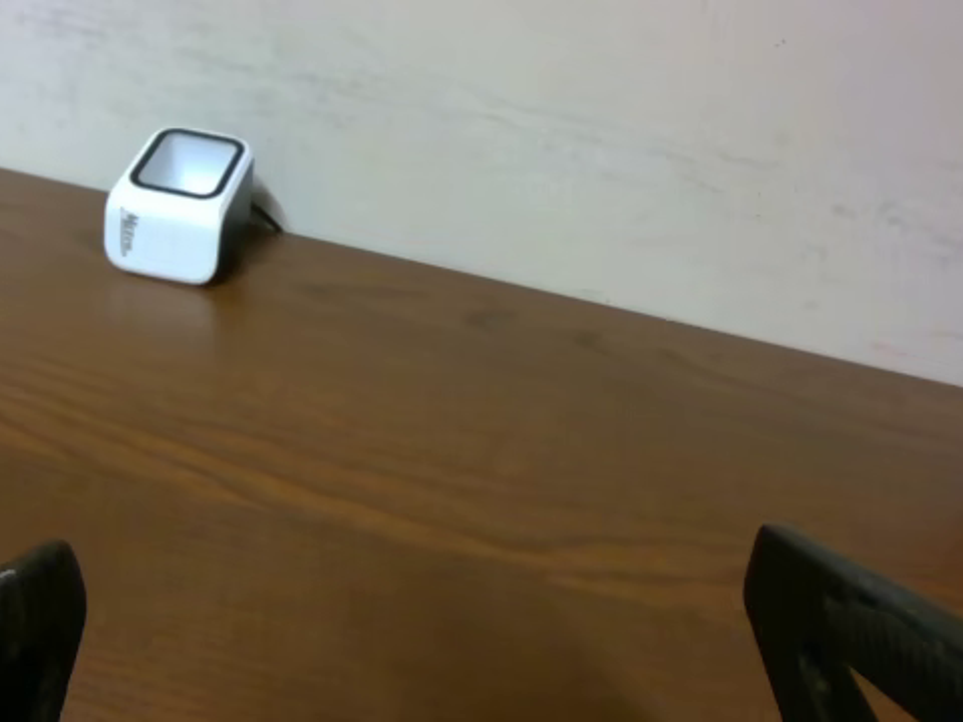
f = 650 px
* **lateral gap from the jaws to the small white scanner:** left by 0.169 m
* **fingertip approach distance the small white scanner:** 0.413 m
